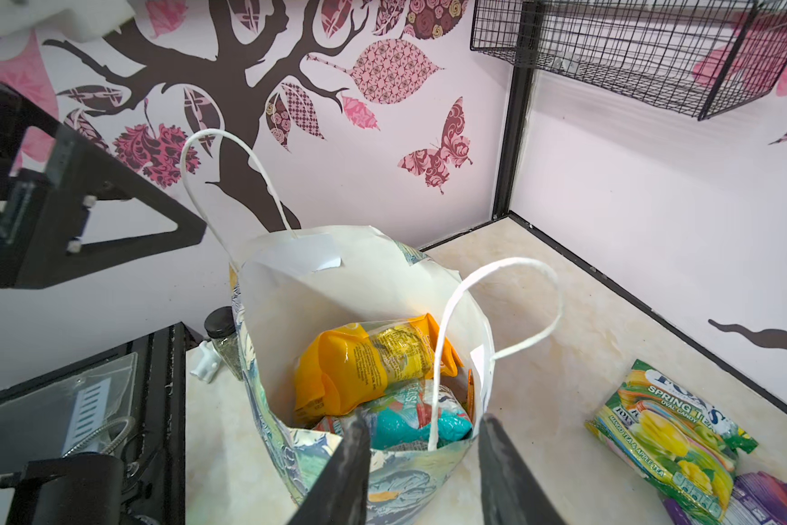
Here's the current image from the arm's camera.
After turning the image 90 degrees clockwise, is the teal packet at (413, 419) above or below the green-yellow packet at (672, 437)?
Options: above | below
above
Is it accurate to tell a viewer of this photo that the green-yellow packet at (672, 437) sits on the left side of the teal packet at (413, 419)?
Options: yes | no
no
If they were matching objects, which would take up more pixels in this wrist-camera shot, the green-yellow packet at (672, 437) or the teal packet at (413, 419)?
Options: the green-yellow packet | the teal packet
the teal packet
